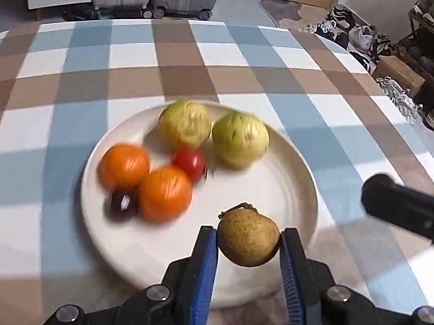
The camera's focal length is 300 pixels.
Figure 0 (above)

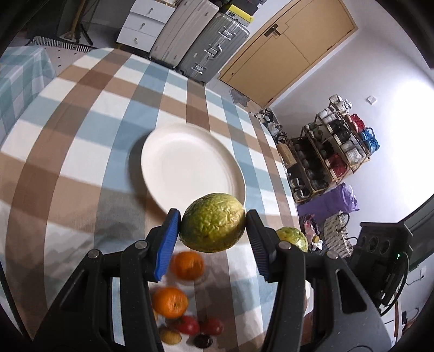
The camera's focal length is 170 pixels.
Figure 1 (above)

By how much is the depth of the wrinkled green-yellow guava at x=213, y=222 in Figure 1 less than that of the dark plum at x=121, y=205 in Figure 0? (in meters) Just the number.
0.109
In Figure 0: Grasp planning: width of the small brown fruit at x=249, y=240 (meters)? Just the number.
0.028
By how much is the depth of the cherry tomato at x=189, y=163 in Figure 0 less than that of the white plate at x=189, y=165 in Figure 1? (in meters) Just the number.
0.046
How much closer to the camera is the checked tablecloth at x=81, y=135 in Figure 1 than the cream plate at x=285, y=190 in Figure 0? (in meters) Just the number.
0.092
